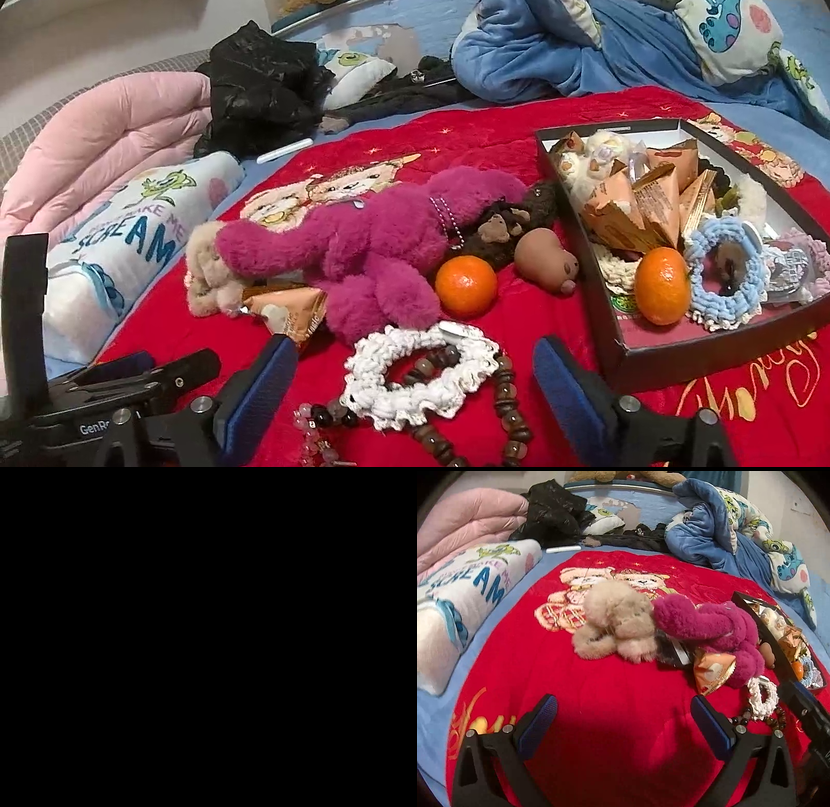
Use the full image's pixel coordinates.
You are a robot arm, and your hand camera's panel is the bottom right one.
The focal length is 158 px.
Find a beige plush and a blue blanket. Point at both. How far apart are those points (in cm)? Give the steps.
Beige plush: at (619, 620), depth ≈ 14.6 cm
Blue blanket: at (714, 527), depth ≈ 53.2 cm
Gap in the image plane ≈ 75.4 cm
Depth gap = 53.2 − 14.6 = 38.6 cm
Distance = √(gap in the image plane² + depth gap²) = √(75.4² + 38.6²) = 84.7 cm
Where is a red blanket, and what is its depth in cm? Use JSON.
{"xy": [597, 690], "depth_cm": 13.9}
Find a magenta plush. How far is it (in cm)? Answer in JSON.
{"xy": [706, 623], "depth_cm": 14.6}
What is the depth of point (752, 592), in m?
0.476
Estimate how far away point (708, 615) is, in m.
0.151
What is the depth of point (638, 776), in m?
0.089
